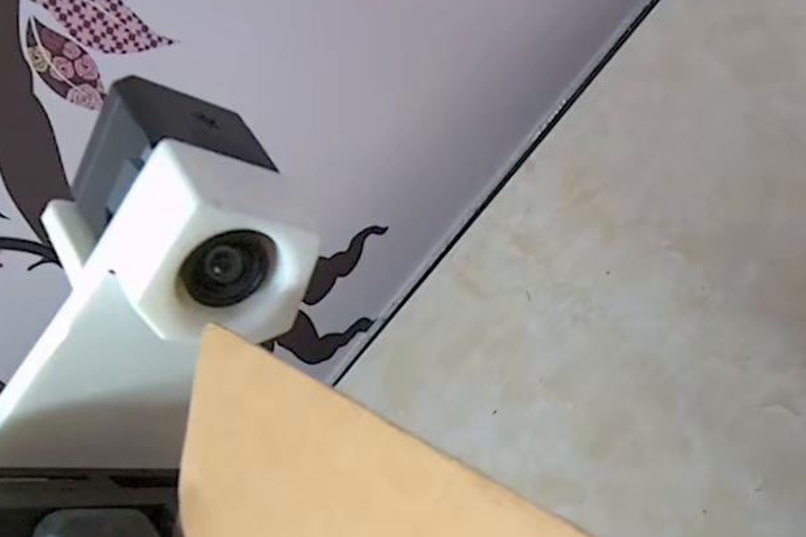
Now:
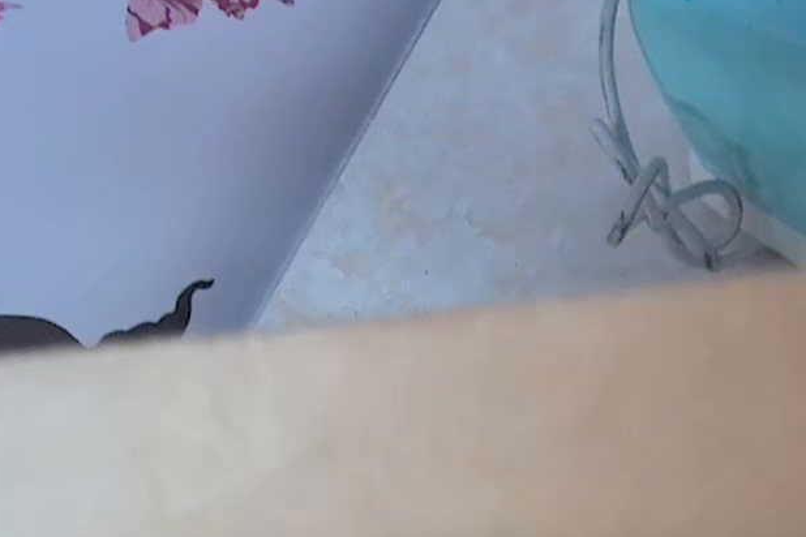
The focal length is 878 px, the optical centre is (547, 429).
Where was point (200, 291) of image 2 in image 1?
[373, 235]
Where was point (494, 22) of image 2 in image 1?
[718, 33]
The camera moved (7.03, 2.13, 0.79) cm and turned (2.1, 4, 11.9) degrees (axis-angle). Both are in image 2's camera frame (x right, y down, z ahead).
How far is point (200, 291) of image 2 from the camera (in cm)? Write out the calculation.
In image 1: (373, 235)
Lens distortion: small, but non-square pixels can throw off triangulation
Estimated depth ≈ 77.8 cm
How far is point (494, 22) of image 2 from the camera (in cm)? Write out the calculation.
In image 1: (718, 33)
Lens distortion: small, but non-square pixels can throw off triangulation
Estimated depth ≈ 72.2 cm
